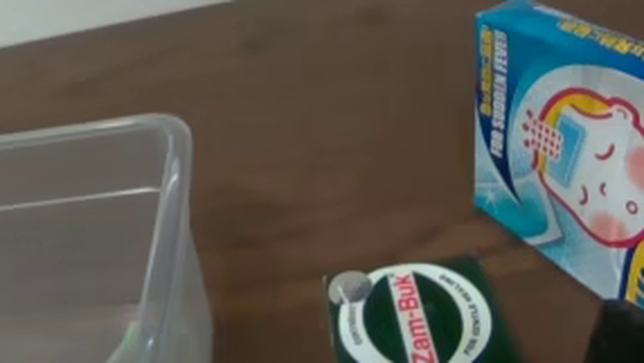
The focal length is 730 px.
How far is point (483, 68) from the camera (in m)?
0.314
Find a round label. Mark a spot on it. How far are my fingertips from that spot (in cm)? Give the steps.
Where the fingertips would meet: at (221, 355), depth ≈ 9.5 cm
Round label: at (417, 325), depth ≈ 26.9 cm
Ahead = object depth - fingertip depth = 26.9 - 9.5 = 17.4 cm
Right of the fingertips ≈ 7.2 cm
Down from the fingertips ≈ 5.3 cm
Total distance = sqrt(ahead^2 + right^2 + down^2) = sqrt(17.4^2 + 7.2^2 + 5.3^2) = 19.6 cm
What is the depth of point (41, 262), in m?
0.329
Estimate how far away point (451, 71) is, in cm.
46.3
